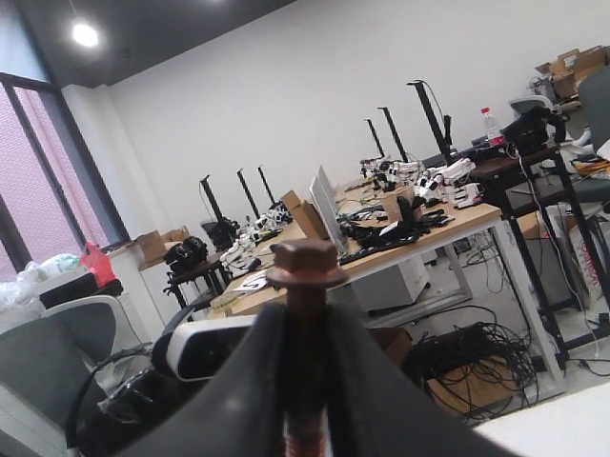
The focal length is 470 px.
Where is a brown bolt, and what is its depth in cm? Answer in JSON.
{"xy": [306, 268], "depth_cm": 10.4}
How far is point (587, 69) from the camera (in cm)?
392.1
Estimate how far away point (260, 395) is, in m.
0.076
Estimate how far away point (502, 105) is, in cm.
442.0
